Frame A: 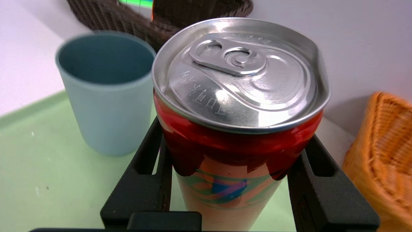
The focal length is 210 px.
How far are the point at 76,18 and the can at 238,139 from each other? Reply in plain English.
The distance separating the point at 76,18 and the can at 238,139 is roughly 436 mm.
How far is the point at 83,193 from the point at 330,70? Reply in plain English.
As the crow flies, the point at 83,193 to the point at 330,70 is 360 mm.
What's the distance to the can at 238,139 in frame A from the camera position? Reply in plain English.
The camera's distance to the can at 238,139 in frame A comes out to 69 mm.
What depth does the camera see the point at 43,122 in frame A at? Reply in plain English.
The point at 43,122 in frame A lies at roughly 231 mm from the camera.
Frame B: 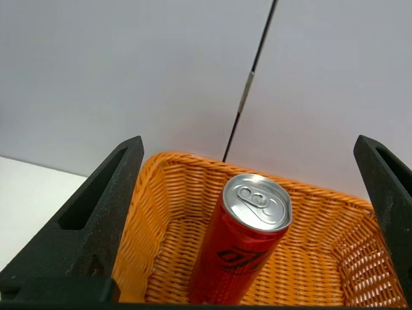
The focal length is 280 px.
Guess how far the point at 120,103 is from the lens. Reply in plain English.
The distance from the camera to the point at 120,103 is 308 mm.
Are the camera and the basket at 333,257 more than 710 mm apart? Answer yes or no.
No.
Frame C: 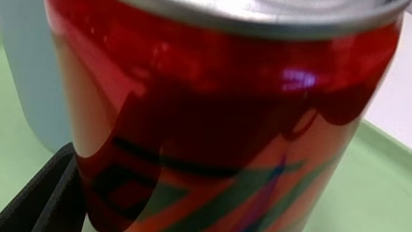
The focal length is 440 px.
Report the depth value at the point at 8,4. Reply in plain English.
The depth of the point at 8,4 is 147 mm.
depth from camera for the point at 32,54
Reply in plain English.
The picture puts the point at 32,54 at a depth of 158 mm.
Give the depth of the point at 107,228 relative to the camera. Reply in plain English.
From where the picture was taken, the point at 107,228 is about 92 mm away.
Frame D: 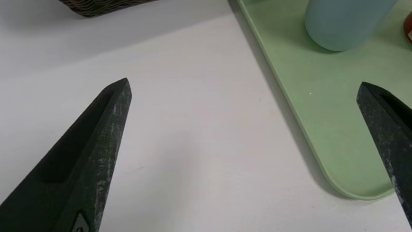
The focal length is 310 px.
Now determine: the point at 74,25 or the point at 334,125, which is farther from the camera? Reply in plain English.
Of the pair the point at 74,25 and the point at 334,125, the one farther out is the point at 74,25.
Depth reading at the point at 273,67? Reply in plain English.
The camera's distance to the point at 273,67 comes out to 291 mm.
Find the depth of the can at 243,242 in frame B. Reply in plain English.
The camera sees the can at 243,242 in frame B at a depth of 192 mm.
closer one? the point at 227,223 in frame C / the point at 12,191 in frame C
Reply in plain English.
The point at 227,223 in frame C and the point at 12,191 in frame C differ in depth, and the closer of them is the point at 227,223 in frame C.
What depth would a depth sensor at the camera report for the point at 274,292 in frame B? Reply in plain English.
Measured from the camera, the point at 274,292 in frame B is 306 mm away.
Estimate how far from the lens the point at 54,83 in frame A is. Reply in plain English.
The z-distance from the camera to the point at 54,83 in frame A is 275 mm.
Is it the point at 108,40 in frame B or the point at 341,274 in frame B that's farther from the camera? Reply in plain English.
Comparing how far the point at 108,40 in frame B and the point at 341,274 in frame B are from the camera, the farther is the point at 341,274 in frame B.
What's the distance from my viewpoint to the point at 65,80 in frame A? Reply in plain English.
From where the picture was taken, the point at 65,80 in frame A is about 148 mm away.
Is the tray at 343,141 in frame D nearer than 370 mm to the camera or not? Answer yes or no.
Yes.
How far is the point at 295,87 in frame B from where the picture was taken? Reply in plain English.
The point at 295,87 in frame B has a depth from the camera of 263 mm.
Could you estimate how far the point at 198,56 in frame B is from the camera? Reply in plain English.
The estimated depth of the point at 198,56 in frame B from the camera is 259 mm.
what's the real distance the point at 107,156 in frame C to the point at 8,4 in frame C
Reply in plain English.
The distance from the point at 107,156 in frame C to the point at 8,4 in frame C is 96 mm.
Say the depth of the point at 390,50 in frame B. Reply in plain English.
The distance between the lens and the point at 390,50 in frame B is 227 mm.
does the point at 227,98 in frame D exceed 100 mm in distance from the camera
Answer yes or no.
Yes.
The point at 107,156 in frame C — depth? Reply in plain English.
Measured from the camera, the point at 107,156 in frame C is 75 mm away.
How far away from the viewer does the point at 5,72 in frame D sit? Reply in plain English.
In camera coordinates, the point at 5,72 in frame D has a depth of 310 mm.
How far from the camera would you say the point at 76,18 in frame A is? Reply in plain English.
Along the camera's viewing axis, the point at 76,18 in frame A is 382 mm out.
